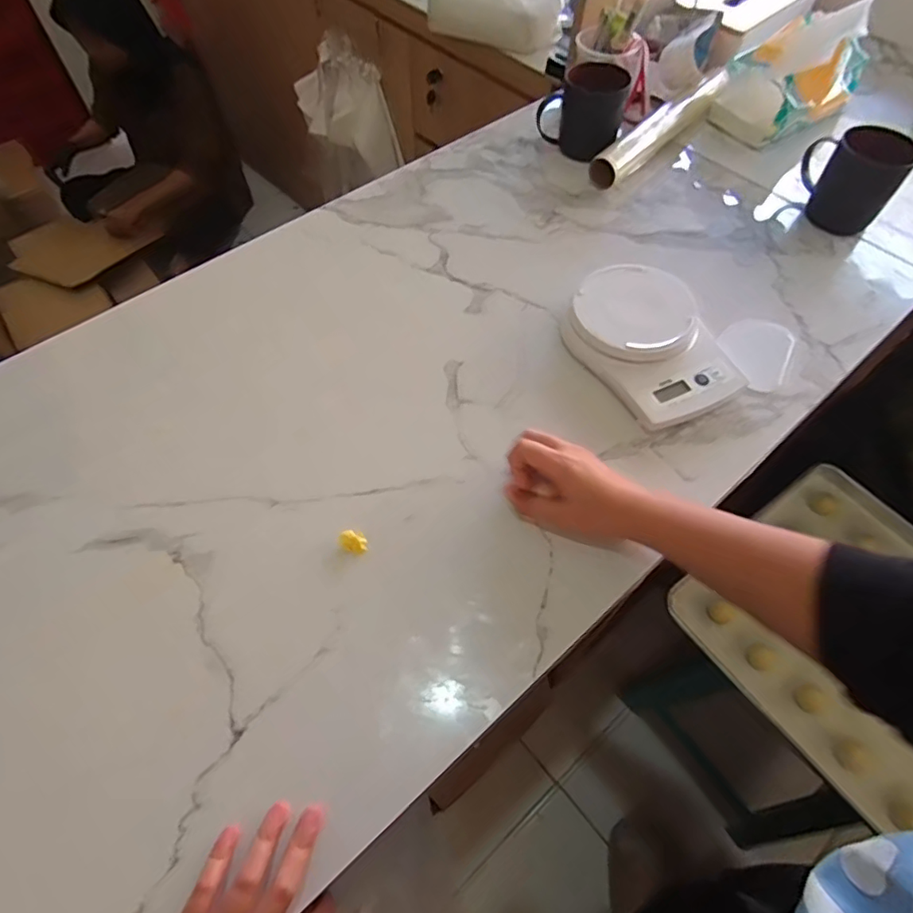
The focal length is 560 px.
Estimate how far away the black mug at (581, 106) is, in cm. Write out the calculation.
Endpoints: (625, 69), (561, 153)
Actual size ≈ 14.8 cm
Size in the image = √((625 − 561)² + (153 − 69)²) = 106 px
Depth = focal length × actual size ÷ size in the image = 560 × 14.8 ÷ 106 = 78.2 cm
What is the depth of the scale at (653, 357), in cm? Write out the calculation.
Endpoints: (597, 270), (690, 420)
Actual size ≈ 18.6 cm
Size in the image = √((690 − 597)² + (420 − 270)²) = 176 px
Depth = focal length × actual size ÷ size in the image = 560 × 18.6 ÷ 176 = 59.2 cm
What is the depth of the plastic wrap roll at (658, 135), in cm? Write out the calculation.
Endpoints: (592, 183), (729, 76)
Actual size ≈ 25.3 cm
Size in the image = √((729 − 592)² + (183 − 76)²) = 174 px
Depth = focal length × actual size ÷ size in the image = 560 × 25.3 ÷ 174 = 81.4 cm
